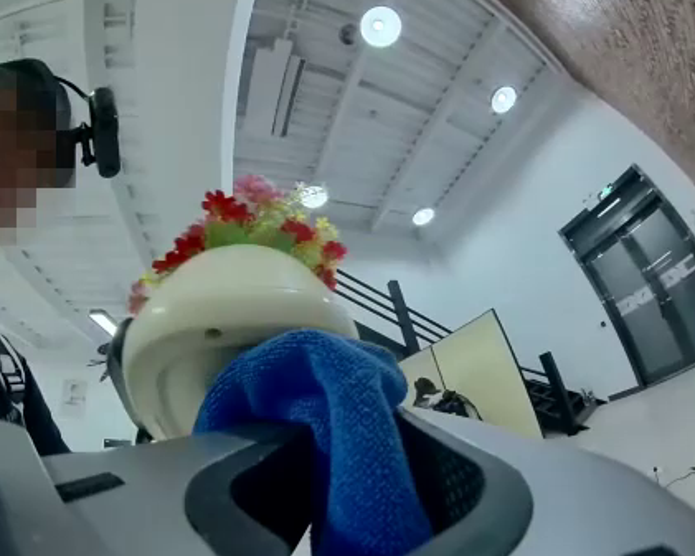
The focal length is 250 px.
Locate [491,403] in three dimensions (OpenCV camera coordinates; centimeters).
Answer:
(127.1, 111.8, 186.6)

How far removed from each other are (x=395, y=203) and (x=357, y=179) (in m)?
1.319

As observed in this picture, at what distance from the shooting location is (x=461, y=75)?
364.8 cm

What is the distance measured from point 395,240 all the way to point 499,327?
5086mm

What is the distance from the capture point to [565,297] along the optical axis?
3671 millimetres

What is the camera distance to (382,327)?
4.301 meters

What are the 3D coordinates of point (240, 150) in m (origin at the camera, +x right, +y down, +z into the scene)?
(-2.111, -2.487, 4.433)

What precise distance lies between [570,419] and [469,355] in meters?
2.390

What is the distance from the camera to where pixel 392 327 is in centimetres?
433.4

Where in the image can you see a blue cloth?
(329, 424)

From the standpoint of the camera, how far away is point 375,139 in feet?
15.679

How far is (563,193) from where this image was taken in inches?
144.38

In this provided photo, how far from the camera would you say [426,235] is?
7045 mm

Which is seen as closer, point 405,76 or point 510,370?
point 510,370

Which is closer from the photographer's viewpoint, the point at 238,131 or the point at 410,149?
the point at 238,131

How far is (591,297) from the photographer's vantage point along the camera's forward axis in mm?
3238

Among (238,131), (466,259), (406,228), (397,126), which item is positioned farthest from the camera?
(406,228)

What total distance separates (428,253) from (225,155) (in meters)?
6.373
